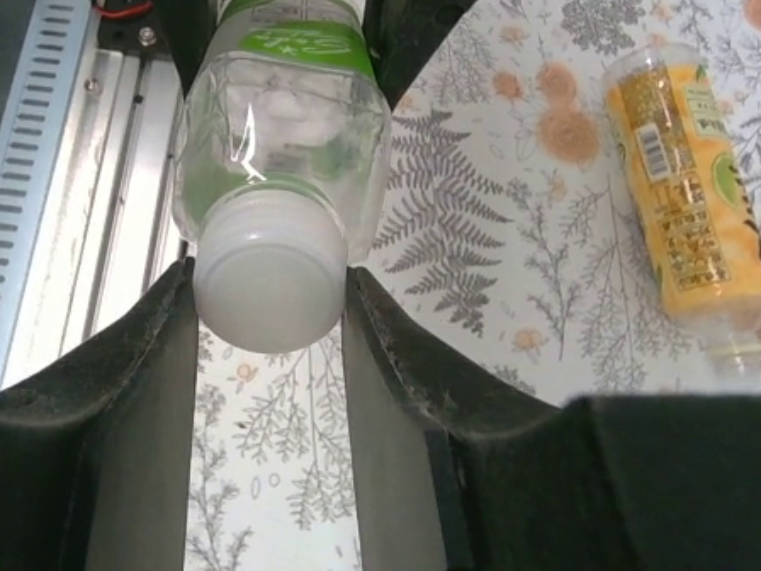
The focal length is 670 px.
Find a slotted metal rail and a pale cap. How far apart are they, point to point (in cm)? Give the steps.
Slotted metal rail: pixel (24, 182), depth ≈ 42.7 cm
Pale cap: pixel (270, 272), depth ≈ 13.4 cm
Gap in the image plane ≈ 16.4 cm
Depth gap = 42.7 - 13.4 = 29.3 cm
Distance = sqrt(gap in the image plane^2 + depth gap^2) = sqrt(16.4^2 + 29.3^2) = 33.6 cm
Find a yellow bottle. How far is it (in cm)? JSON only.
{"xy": [690, 204], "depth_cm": 40.2}
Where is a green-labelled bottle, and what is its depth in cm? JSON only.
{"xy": [282, 104], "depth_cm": 16.4}
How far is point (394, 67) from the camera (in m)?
0.20
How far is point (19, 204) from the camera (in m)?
0.42
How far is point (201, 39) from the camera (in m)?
0.20
